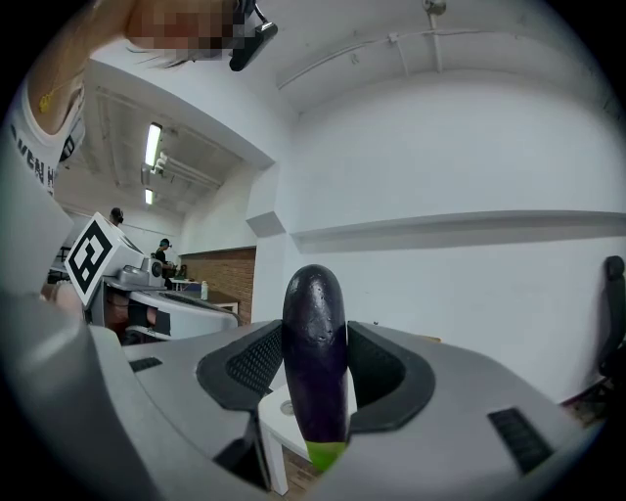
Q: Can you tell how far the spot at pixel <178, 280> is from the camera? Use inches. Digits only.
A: 112.3
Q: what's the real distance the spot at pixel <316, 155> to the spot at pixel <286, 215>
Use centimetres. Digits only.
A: 67.6
